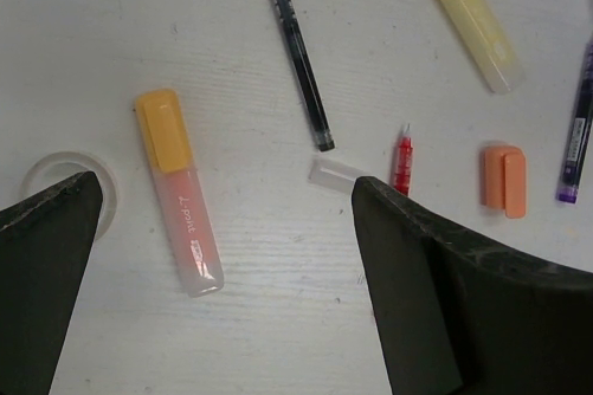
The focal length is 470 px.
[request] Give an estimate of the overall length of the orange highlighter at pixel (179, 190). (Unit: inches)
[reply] 4.6 in
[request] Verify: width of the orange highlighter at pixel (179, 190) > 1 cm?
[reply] yep
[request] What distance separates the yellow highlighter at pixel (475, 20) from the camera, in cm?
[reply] 29.0 cm
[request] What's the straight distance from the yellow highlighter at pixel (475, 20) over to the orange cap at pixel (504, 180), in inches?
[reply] 4.0 in
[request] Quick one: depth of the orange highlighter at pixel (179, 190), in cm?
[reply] 25.6 cm
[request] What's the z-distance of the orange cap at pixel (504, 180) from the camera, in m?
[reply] 0.291 m
